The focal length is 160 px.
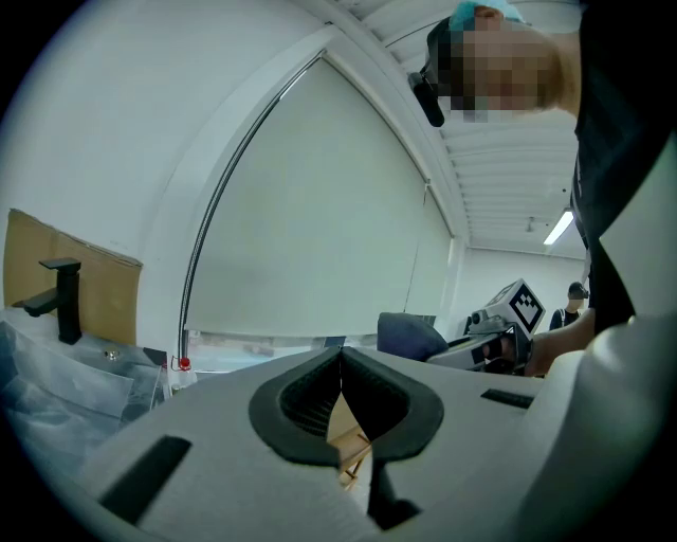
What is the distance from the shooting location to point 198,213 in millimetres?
463

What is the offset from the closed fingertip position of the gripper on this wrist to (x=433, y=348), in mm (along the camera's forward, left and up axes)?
(66, -115, -48)

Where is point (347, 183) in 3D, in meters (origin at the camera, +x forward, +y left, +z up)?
(0.928, -0.062, 0.545)

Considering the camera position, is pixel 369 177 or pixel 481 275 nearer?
pixel 369 177

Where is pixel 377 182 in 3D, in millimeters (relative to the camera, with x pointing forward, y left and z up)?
(1121, -305, 678)

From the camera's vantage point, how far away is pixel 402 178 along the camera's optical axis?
1.384 metres

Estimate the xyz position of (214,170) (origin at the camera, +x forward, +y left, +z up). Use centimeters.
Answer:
(47.2, 48.2, 39.0)

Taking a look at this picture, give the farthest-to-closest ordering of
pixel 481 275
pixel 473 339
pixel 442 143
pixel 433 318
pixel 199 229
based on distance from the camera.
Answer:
pixel 481 275, pixel 433 318, pixel 442 143, pixel 199 229, pixel 473 339

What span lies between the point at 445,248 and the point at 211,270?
3331mm

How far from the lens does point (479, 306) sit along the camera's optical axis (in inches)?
114.89

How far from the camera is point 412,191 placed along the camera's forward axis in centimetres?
153.5

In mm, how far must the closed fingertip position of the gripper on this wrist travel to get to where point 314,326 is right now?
810

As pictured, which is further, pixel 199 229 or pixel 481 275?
pixel 481 275

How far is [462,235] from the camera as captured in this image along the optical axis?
3012 millimetres

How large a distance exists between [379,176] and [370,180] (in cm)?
13.7

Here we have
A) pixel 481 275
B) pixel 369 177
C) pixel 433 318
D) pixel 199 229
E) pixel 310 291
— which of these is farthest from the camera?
pixel 481 275

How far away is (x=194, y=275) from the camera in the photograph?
48.0cm

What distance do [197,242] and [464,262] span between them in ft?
15.518

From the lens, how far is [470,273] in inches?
127.87

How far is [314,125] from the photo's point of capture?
0.727m

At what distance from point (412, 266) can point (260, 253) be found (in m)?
1.499

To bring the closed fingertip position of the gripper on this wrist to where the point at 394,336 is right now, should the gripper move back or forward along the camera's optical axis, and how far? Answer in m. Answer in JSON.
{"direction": "forward", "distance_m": 0.088}

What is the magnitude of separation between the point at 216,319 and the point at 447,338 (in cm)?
411.7

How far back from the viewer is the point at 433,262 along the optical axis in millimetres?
2148

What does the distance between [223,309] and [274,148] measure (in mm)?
753

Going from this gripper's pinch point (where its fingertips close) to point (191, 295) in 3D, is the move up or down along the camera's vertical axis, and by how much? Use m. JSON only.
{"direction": "down", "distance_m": 0.043}

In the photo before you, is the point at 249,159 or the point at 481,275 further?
the point at 481,275
